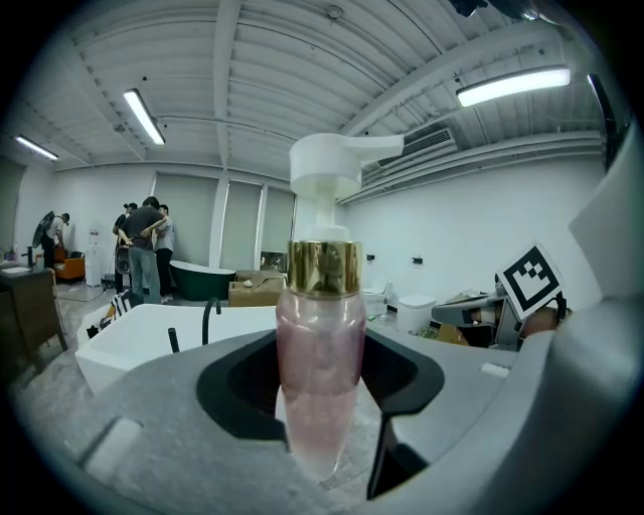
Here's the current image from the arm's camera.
**Could you estimate how far the spot at (262, 236) is from the camera?**
3.47 m.

**how much behind the spot at (272, 149) is the spot at (375, 258)**
0.93 m.

**Measured from the camera, is the spot at (265, 198) farther than the spot at (443, 222)? True or false?**
True.

**Estimate the distance from the camera to the spot at (262, 254).**
3.58 m.

**Is the spot at (443, 338) out past 0.9 m from the camera? True or false?**
True.

